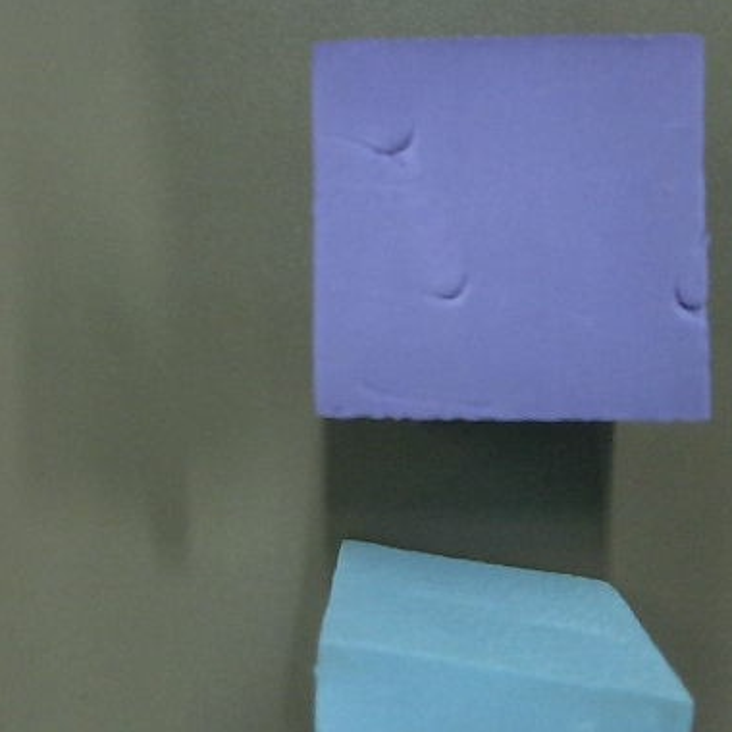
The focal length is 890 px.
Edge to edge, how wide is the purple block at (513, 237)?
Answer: about 59 mm
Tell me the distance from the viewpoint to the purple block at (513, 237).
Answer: about 138 mm
